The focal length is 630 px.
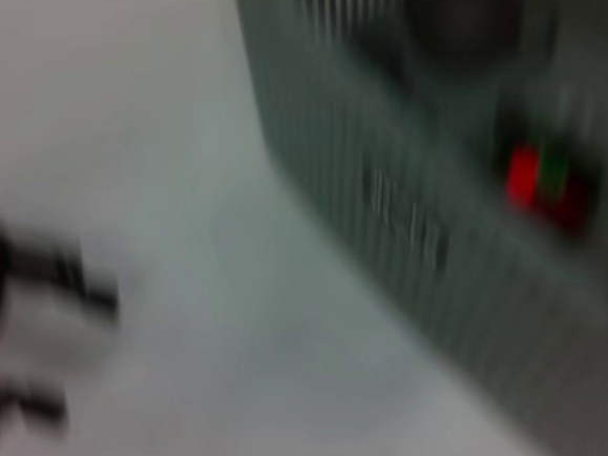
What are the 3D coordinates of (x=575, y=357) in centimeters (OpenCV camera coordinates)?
(10.4, 5.0, 24.6)

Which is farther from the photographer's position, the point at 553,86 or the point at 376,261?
the point at 553,86

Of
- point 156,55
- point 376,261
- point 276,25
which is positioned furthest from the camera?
point 156,55

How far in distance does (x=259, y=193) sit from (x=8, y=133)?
0.21 meters

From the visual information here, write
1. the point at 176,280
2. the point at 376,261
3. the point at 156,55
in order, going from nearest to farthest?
the point at 376,261 → the point at 176,280 → the point at 156,55

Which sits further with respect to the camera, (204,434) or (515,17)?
(515,17)

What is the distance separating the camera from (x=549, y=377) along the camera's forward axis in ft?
0.89

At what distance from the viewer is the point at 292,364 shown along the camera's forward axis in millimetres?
397

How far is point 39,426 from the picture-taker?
384mm

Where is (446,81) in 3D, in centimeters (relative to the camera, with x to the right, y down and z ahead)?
(10.5, -10.8, 46.6)

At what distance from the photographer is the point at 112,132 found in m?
0.50

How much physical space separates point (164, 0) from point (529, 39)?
314 mm

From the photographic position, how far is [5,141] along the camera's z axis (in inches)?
19.64

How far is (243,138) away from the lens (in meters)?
0.49

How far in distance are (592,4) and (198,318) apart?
34.2 centimetres

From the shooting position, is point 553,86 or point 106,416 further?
point 553,86

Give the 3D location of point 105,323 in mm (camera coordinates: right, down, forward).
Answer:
(-129, 62, 417)

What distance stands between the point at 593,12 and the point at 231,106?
0.890 ft

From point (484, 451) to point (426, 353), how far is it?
6.2 cm

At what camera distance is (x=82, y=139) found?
49.6 cm

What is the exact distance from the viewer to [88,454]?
375 millimetres

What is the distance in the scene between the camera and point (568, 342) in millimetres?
245

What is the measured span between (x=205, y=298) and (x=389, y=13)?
25.0 centimetres
